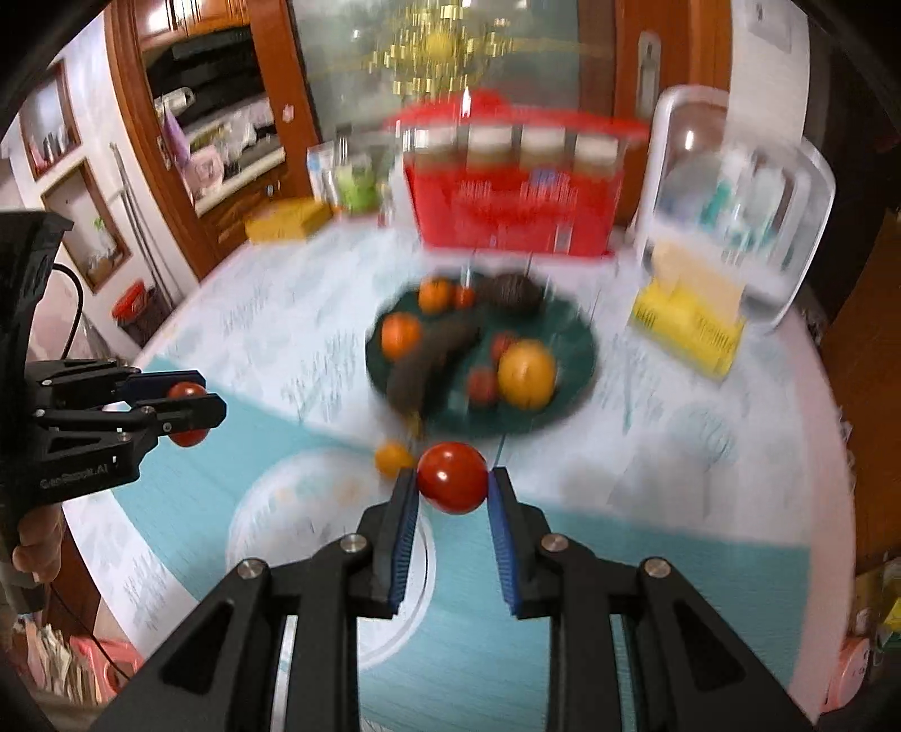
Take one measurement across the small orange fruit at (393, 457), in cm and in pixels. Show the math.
True span ≈ 3.3 cm
Edge pixels: (376, 468), (409, 449)
Span in pixels = √((409 - 376)² + (468 - 449)²) = 38 px
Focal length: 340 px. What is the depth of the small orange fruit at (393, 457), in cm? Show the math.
Depth = focal length · true span / span in pixels = 340 · 3.3 / 38 = 29.5 cm
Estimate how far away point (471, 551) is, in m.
0.249
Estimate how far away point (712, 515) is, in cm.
23.2
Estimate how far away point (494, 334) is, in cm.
37.2
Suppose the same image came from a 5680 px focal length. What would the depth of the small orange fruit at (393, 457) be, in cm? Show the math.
Depth = focal length · true span / span in pixels = 5680 · 3.3 / 38 = 493.3 cm
